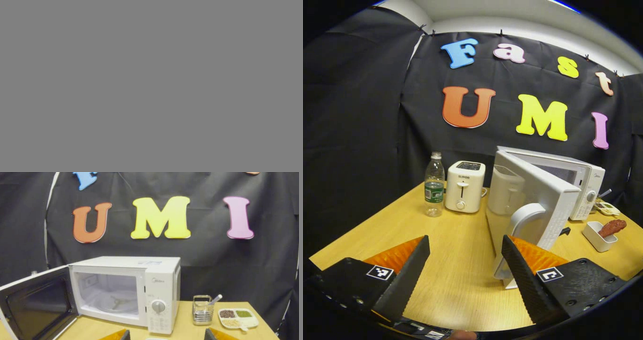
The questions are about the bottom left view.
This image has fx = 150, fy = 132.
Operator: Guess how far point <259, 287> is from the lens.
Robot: Roughly 0.668 meters.
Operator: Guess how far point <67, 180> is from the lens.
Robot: Roughly 0.876 meters.
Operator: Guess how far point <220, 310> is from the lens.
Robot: Roughly 0.523 meters.
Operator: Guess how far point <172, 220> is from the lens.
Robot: Roughly 0.815 meters.
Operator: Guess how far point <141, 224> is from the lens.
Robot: Roughly 0.857 meters.
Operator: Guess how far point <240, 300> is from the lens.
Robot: Roughly 0.701 meters.
